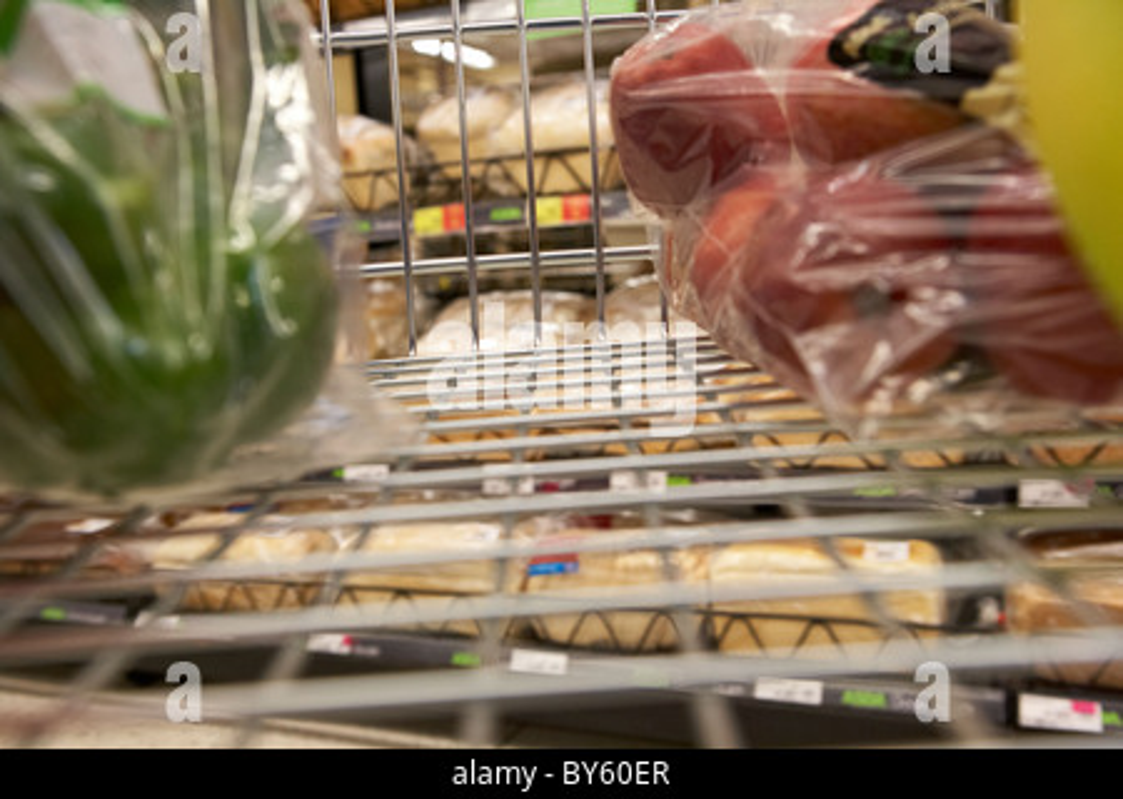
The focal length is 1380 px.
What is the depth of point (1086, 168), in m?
0.69
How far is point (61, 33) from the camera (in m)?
0.67
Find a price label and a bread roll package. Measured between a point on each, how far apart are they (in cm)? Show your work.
Price label: pixel (1059, 712), depth ≈ 134.3 cm
Bread roll package: pixel (240, 553), depth ≈ 148.2 cm
Offset in the image plane ≈ 84.1 cm
Depth offset = 148.2 − 134.3 = 13.9 cm
Distance = √(offset in the image plane² + depth offset²) = √(84.1² + 13.9²) = 85.2 cm
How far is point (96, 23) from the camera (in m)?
0.68
